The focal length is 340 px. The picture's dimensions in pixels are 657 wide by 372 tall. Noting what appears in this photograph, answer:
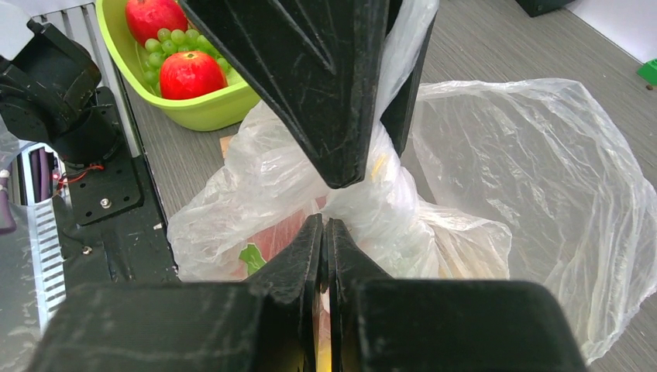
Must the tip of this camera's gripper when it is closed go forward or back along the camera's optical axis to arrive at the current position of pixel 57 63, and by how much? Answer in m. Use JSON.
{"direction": "forward", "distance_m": 0.149}

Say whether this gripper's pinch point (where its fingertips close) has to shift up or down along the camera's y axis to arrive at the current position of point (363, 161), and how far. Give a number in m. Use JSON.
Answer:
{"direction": "up", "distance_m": 0.025}

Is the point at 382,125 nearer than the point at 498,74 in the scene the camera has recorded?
Yes

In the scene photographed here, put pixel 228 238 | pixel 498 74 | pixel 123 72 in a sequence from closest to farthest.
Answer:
pixel 228 238 < pixel 123 72 < pixel 498 74

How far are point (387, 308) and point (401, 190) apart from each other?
10.7 cm

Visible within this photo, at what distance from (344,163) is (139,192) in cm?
34.9

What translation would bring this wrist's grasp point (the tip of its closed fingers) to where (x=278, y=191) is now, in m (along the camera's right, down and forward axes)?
(-0.022, -0.015, 0.013)

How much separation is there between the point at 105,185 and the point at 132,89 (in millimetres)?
158

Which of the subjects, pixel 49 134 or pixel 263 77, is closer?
pixel 263 77

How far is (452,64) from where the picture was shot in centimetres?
49.7

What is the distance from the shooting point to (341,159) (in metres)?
0.10

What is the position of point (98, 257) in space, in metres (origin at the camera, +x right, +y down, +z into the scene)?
(-0.239, 0.073, 0.343)

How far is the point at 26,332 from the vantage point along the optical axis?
0.31m

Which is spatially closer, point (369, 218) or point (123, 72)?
point (369, 218)

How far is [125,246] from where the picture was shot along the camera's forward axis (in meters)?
0.35

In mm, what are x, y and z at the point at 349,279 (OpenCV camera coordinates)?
(5, 22, 81)

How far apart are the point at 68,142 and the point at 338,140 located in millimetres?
371

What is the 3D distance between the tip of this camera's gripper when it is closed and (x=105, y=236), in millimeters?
314

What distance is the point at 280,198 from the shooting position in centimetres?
16.2

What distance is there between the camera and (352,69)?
89 millimetres

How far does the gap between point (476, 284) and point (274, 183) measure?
13.7cm

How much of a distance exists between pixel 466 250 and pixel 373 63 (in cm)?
13.9

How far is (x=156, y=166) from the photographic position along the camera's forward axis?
40.1 centimetres

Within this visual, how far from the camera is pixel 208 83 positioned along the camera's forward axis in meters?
0.39

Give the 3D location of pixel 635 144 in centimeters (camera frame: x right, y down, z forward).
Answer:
(39.7, -5.5, 43.2)

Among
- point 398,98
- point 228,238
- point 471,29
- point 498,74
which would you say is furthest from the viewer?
point 471,29

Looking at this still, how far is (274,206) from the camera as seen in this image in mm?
164
